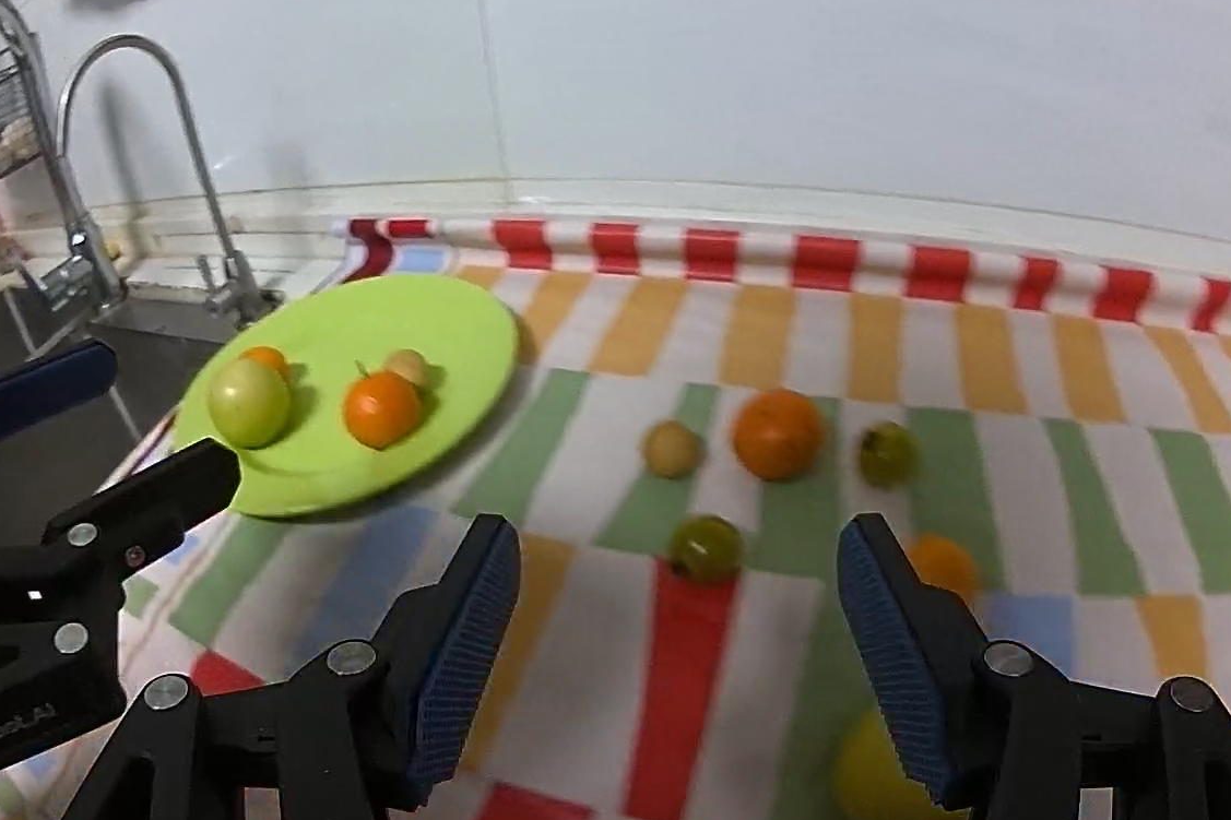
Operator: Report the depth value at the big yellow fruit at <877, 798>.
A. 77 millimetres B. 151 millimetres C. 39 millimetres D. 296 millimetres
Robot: B
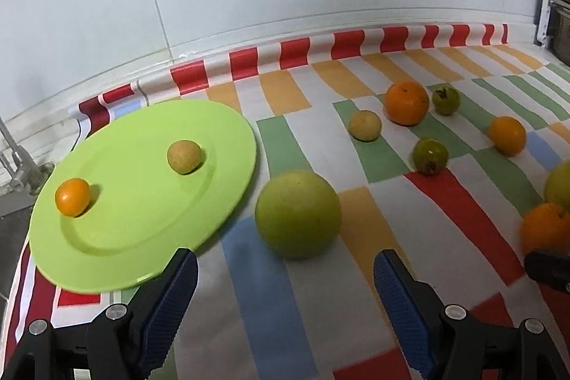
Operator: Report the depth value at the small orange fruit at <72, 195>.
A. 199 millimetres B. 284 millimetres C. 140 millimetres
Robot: A
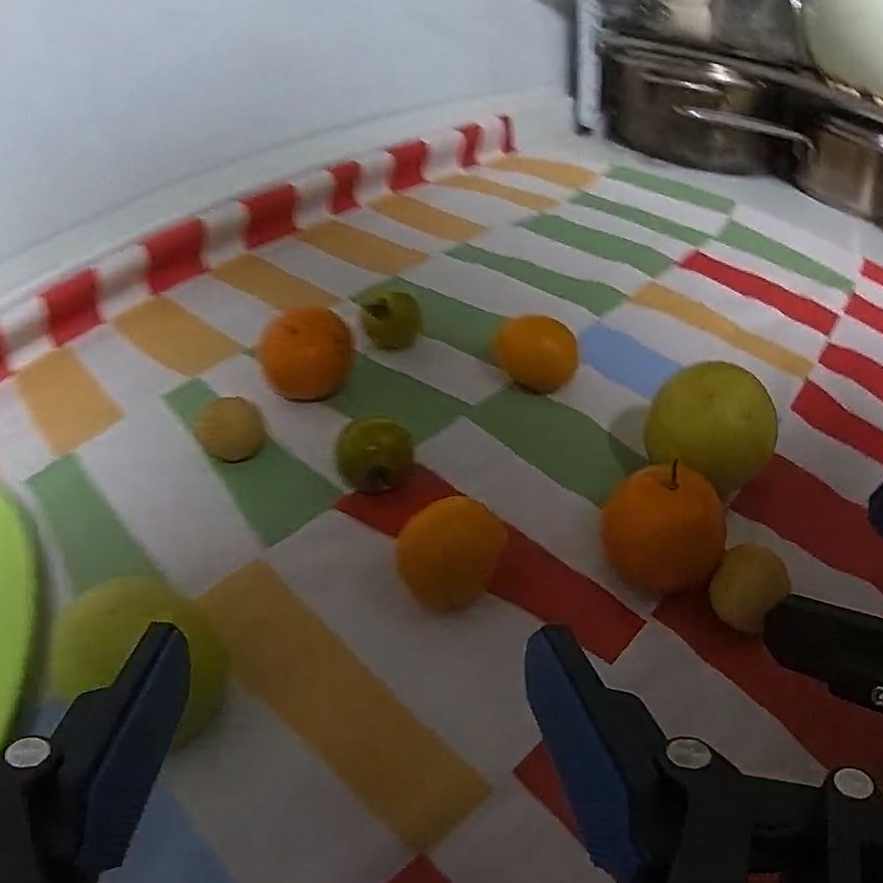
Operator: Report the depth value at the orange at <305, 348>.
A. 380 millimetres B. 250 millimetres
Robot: B
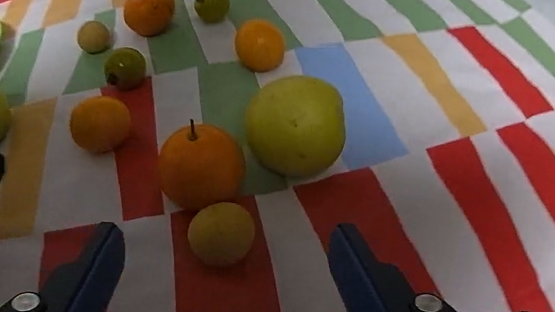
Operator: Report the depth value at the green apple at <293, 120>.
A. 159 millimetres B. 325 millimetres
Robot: A
